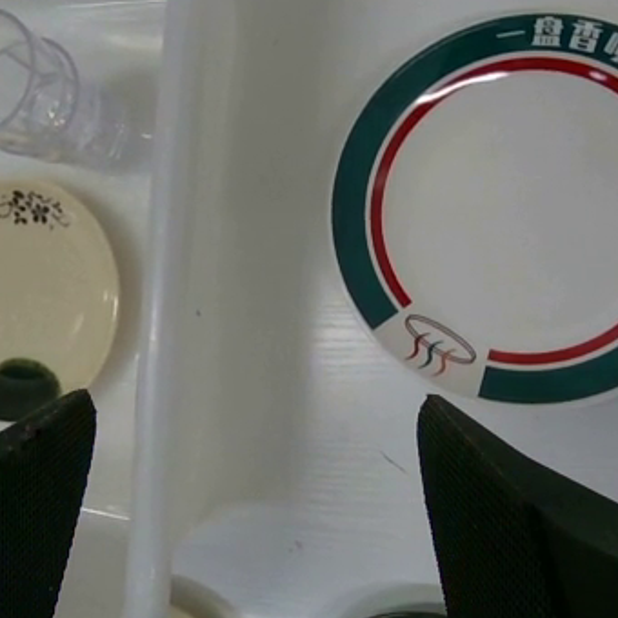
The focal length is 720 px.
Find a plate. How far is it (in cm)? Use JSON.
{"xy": [542, 199], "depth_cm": 36.6}
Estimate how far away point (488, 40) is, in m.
0.37
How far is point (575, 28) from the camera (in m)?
0.35
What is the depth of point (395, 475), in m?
0.39
